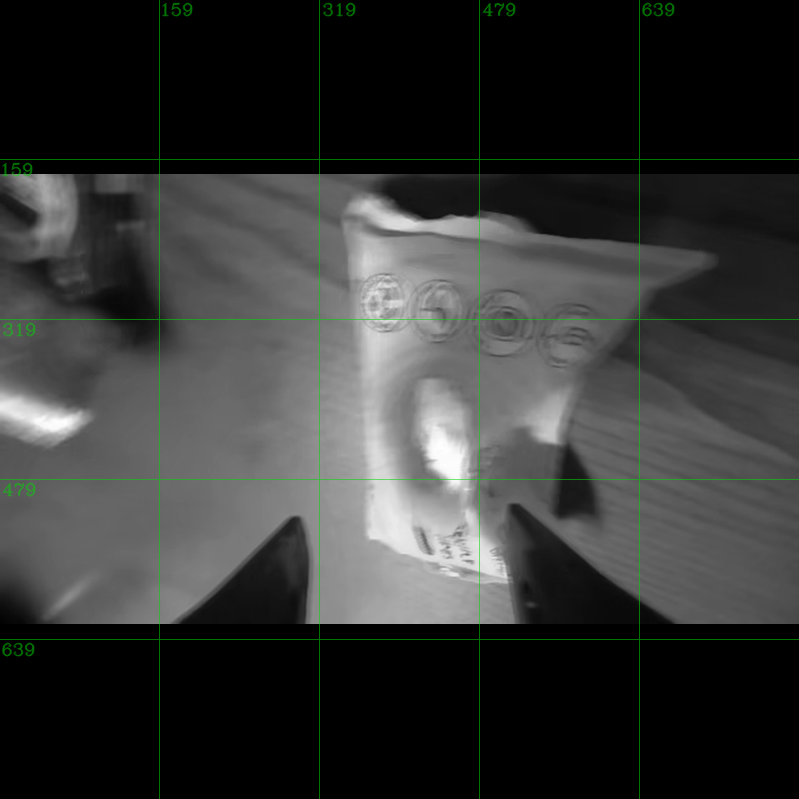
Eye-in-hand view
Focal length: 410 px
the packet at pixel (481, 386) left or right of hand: right
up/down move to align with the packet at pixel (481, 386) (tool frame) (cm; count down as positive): -3.2
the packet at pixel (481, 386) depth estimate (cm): 9.9
